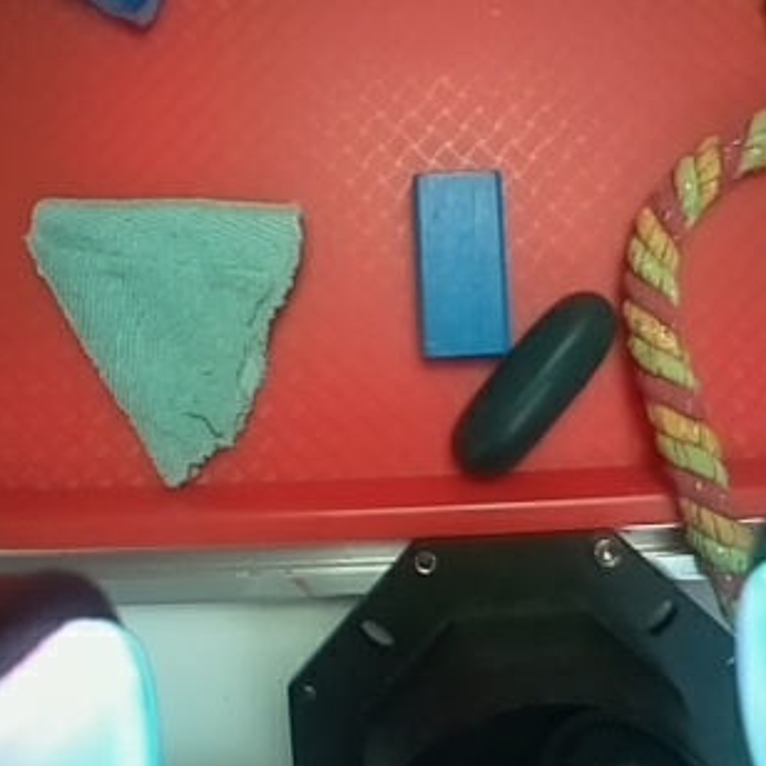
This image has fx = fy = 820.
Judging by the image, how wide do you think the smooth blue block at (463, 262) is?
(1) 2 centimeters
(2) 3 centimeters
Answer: 2
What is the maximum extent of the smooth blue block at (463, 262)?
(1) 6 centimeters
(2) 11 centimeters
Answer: 1
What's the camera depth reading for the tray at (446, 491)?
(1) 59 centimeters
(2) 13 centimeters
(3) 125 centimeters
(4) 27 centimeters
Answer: 4
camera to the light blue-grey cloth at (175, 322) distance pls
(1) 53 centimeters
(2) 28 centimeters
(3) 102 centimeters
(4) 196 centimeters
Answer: 2
